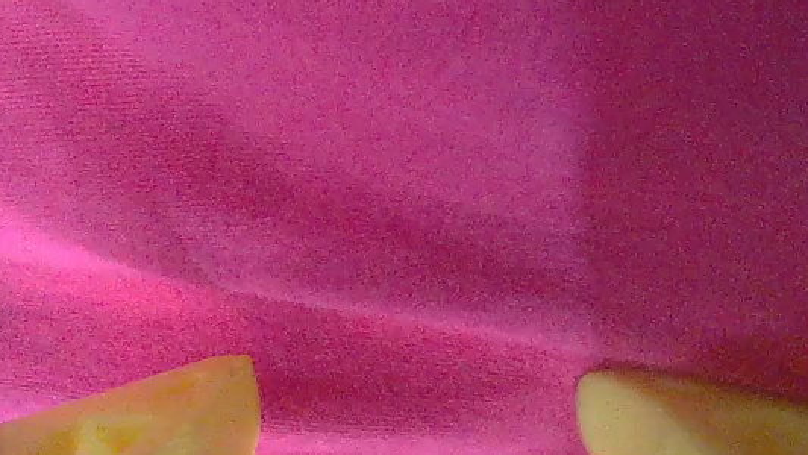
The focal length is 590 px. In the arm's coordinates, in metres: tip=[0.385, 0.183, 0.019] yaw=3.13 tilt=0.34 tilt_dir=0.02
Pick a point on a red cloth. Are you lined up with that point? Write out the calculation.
Red cloth: pixel (440, 103)
Where the gripper would land: (433, 381)
Gap right in the image ≈ 0.002 m
Gap up in the image ≈ 0.048 m
Image right, in the arm's axes = (cos(yaw), sin(yaw)) = (cos(3.13), sin(3.13)) = (-1.000, 0.012)
Image up, in the arm's axes = (-sin(yaw), cos(yaw)) = (-0.012, -1.000)
Move = gap right × image right + gap up × image up = 0.002 × (-1.000, 0.012) + 0.048 × (-0.012, -1.000) = (-0.003, -0.048) m
Goal = tip + move = (0.385, 0.183) + (-0.003, -0.048) = (0.382, 0.135) m
Length of the move = √((-0.003)² + (-0.048)²) = 0.048 m
Lined up (within 0.02 m)? 0.048 ≥ 0.02, so no
